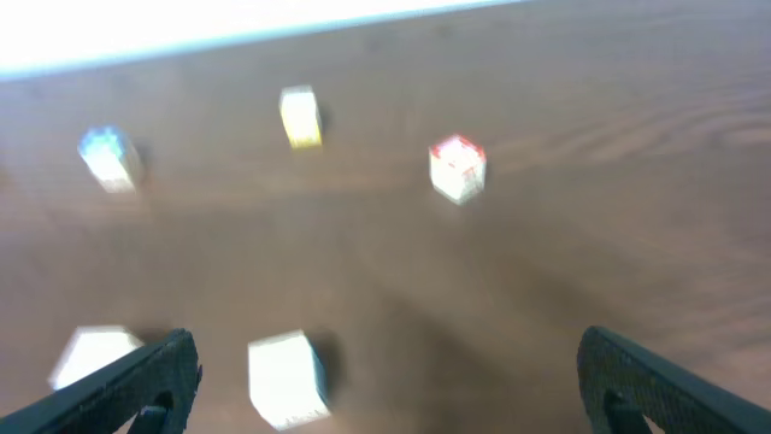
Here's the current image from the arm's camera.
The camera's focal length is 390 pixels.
From the hand's current position, the block at column 287, row 383 is to the left.
The approach-axis offset between the TCP and the block at column 287, row 383 is 3 in.
